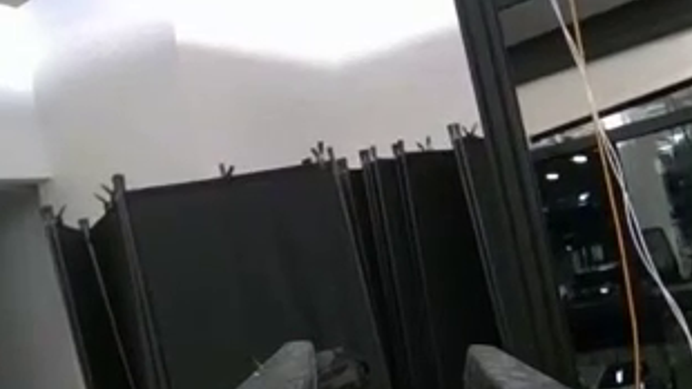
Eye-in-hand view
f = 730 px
Looking through the camera, the point at (612, 130) is about 3.7 m away.
Of the point at (447, 307) and the point at (603, 112), the one farther from the camera is the point at (603, 112).
From where the picture was taken, the point at (228, 336) is about 2.5 m away.
The point at (197, 5) has a depth from the camera of 3.3 m.
The z-distance from the camera to the point at (684, 269) is 3.6 m.
The point at (608, 354) has a depth from the camera of 3.6 m.
The actual distance between the point at (603, 112) and the point at (612, 130) is close to 0.1 m.
